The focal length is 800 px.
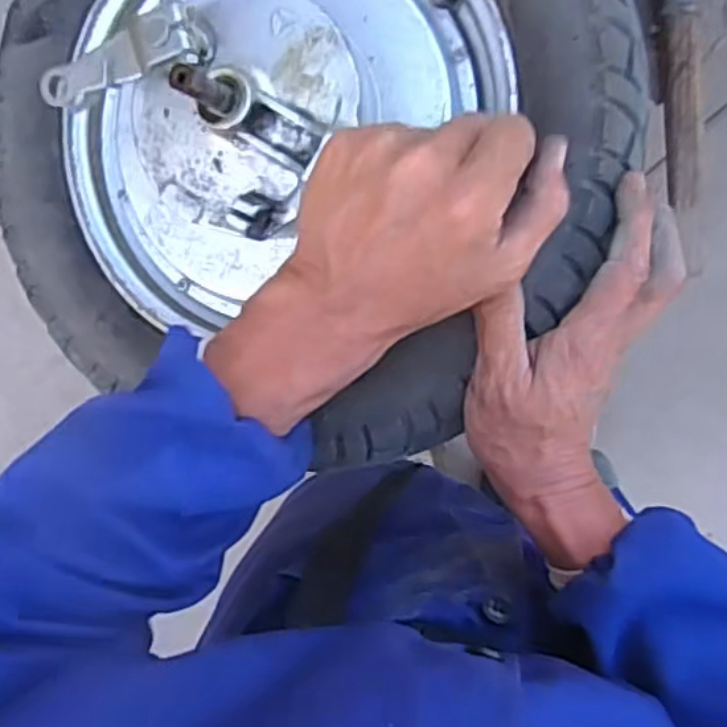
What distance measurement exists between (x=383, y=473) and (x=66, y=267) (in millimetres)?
350

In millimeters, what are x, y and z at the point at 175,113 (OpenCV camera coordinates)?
(-99, -132, 416)

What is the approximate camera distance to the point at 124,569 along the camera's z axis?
14.38 inches

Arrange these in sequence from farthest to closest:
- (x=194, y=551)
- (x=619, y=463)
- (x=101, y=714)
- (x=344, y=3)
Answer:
(x=619, y=463) > (x=344, y=3) > (x=194, y=551) > (x=101, y=714)

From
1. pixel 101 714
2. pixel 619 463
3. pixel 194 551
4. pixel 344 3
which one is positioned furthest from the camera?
pixel 619 463

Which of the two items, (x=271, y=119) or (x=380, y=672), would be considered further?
(x=271, y=119)

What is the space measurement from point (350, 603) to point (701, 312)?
1.126 metres

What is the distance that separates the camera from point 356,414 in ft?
1.444

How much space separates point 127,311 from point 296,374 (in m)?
0.171

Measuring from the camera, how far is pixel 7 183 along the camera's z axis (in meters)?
0.498

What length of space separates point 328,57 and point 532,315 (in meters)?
0.165

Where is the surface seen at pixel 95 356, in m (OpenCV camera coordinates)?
(-0.162, -0.005, 0.487)

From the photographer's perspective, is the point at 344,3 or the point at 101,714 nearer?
the point at 101,714

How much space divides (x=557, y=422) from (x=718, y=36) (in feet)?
1.645

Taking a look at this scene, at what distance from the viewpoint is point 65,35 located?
1.567 ft

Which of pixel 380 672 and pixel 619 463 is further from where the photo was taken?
pixel 619 463

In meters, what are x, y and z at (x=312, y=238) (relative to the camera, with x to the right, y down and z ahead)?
(-0.023, -0.057, 0.359)

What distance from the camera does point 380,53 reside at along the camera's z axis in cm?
42.5

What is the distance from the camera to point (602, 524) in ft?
1.364

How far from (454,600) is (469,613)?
0.037 ft

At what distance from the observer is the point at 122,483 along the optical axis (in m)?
0.353

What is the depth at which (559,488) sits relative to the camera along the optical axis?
1.354 ft

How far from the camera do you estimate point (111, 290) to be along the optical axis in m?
0.484
